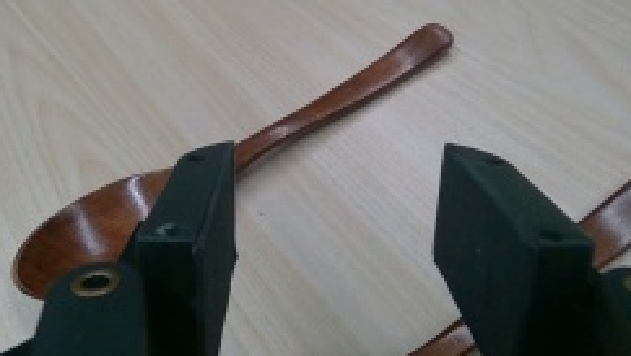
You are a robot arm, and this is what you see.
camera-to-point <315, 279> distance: 18.8cm
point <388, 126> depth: 21.8cm
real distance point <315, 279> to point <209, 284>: 11.3cm
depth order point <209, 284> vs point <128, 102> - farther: point <128, 102>
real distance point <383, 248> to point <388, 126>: 5.1cm
